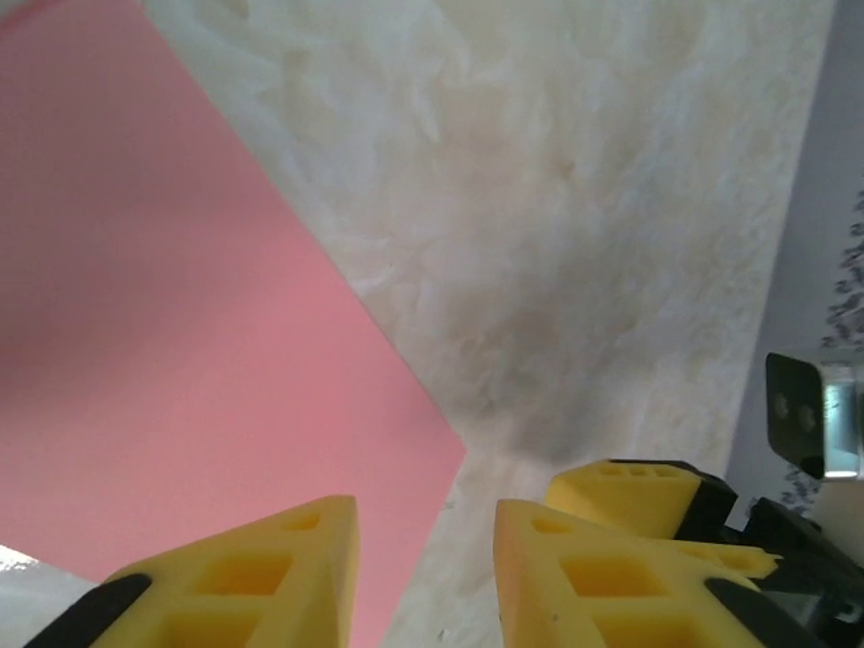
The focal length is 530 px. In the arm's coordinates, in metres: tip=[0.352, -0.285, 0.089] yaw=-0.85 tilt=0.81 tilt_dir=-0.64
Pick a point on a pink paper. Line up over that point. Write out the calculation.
Pink paper: pixel (199, 381)
Going straight down, the gripper lands at: (229, 395)
Error right in the image ≈ -0.007 m
Error up in the image ≈ 0.006 m
Image right, in the arm's axes = (cos(yaw), sin(yaw)) = (cos(-0.85), sin(-0.85)) = (0.660, -0.751)
Image up, in the arm's axes = (-sin(yaw), cos(yaw)) = (0.751, 0.660)
Move = error right · image right + error up · image up = -0.007 · (0.660, -0.751) + 0.006 · (0.751, 0.660) = (0.000, 0.009) m
New position = tip + move = (0.352, -0.285) + (0.000, 0.009) = (0.352, -0.276) m
Distance to move = √(0.000² + 0.009²) = 0.009 m
Lined up before moving (within 0.02 m)? 0.009 < 0.02, so yes
